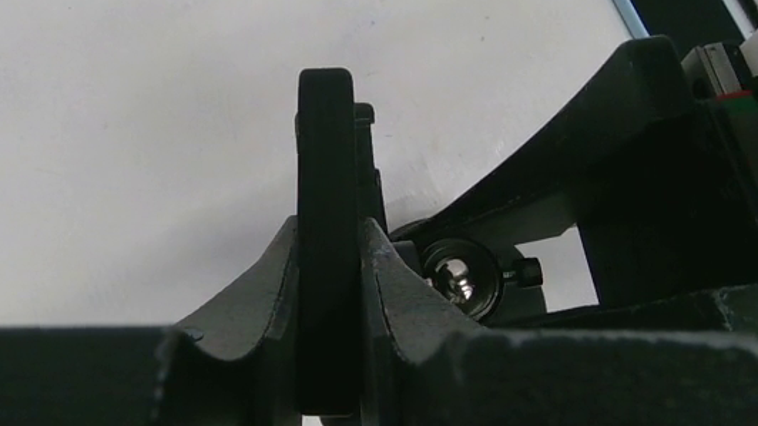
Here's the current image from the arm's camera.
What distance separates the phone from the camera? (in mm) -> around 117 mm
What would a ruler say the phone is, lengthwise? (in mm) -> around 70 mm
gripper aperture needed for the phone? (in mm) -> around 12 mm
